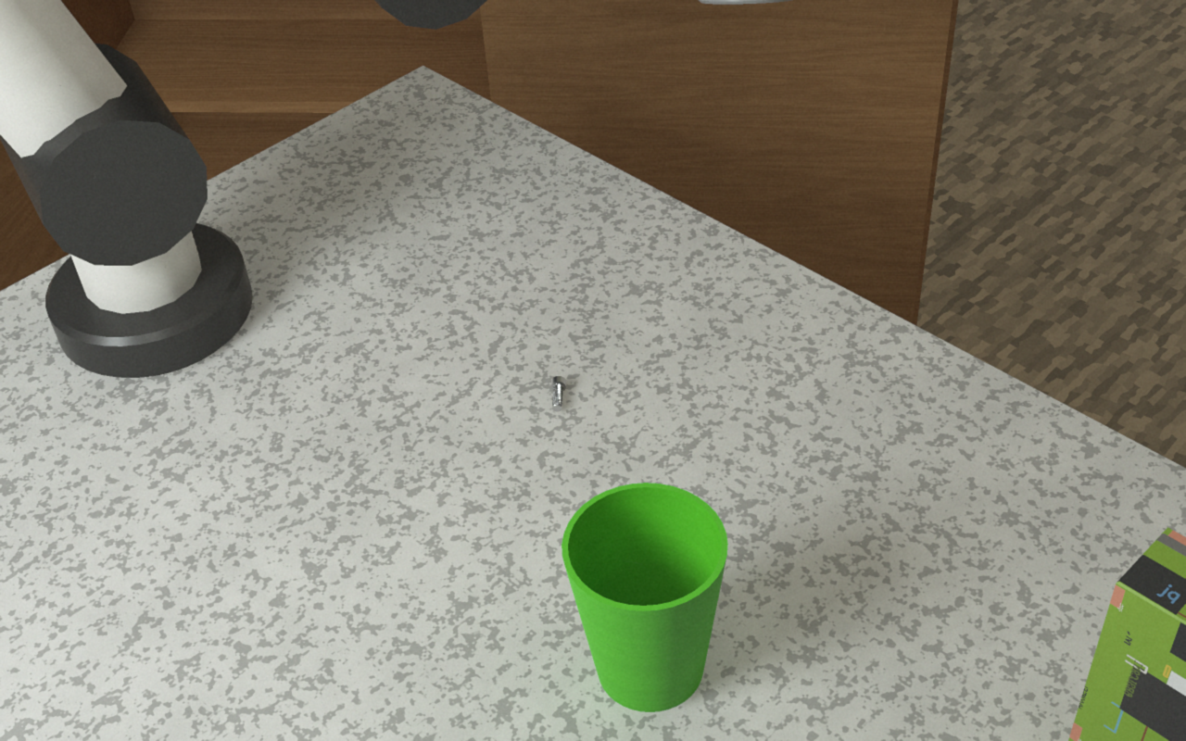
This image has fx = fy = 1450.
Operator: Calculate the distance from the bolt at (558, 392) to the cup at (647, 568). A rough figure will do.
Robot: The vector from the bolt at (558, 392) to the cup at (647, 568) has a length of 181 mm.
Operator: What's the grasp width for the cup? A rough figure will do.
Robot: To grasp the cup, the gripper must open about 71 mm.
Operator: How far away from the viewer does the cup sit? A rough figure will do.
Robot: The distance between the lens and the cup is 733 mm.
Operator: I'd like the real length of the cup, please. A rough figure will do.
Robot: From one end to the other, the cup is roughly 112 mm.
